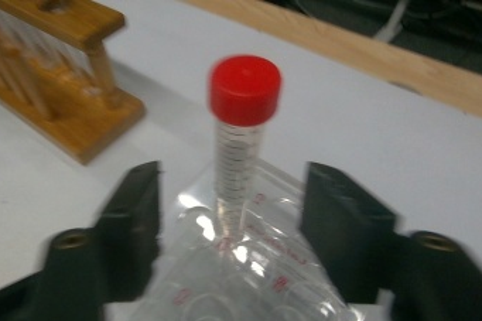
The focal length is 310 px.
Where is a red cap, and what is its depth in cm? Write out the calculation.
Position in the image: (245, 75)
Opposite edges: (238, 125), (249, 56)
Apparent span = sqrt((249 - 238)^2 + (125 - 56)^2) = 70 px
Physical span: about 2.0 cm
Distance from the camera = focal length * physical span / apparent span = 310 * 2.0 / 70 = 8.9 cm
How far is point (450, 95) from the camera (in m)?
0.292
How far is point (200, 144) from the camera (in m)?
0.236
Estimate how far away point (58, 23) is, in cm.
18.2
